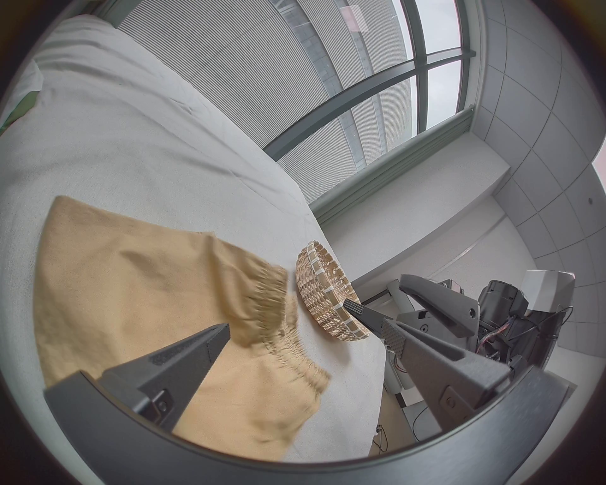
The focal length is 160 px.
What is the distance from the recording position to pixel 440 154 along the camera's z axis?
1.545 m

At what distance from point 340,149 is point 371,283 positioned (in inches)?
71.50

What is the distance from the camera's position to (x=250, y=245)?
0.998 ft

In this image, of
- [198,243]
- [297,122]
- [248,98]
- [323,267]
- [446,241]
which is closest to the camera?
[198,243]

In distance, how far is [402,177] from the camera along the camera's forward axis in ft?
5.632

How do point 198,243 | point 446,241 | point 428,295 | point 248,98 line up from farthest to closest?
1. point 446,241
2. point 248,98
3. point 198,243
4. point 428,295

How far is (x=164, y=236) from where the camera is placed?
151 mm

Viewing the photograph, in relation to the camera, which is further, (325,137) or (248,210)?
(325,137)

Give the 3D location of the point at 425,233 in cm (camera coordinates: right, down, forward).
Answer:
(136.8, -10.1, 156.8)

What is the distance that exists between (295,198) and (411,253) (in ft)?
6.137

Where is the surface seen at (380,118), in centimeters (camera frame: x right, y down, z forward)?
(68.2, -109.1, 113.4)

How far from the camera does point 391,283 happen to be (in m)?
1.981

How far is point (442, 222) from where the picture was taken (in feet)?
4.919

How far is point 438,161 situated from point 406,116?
79.5 centimetres

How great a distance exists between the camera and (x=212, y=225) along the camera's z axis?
24.2cm

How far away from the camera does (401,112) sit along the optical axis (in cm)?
114.6

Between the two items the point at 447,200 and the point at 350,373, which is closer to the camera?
the point at 350,373

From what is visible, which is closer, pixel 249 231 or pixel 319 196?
pixel 249 231

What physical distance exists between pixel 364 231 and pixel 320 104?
135.1cm

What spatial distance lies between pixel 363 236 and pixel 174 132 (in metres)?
1.853

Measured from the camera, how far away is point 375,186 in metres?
1.716

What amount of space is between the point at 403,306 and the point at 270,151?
221.8 cm

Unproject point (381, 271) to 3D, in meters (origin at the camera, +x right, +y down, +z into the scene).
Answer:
(1.048, 0.375, 2.032)
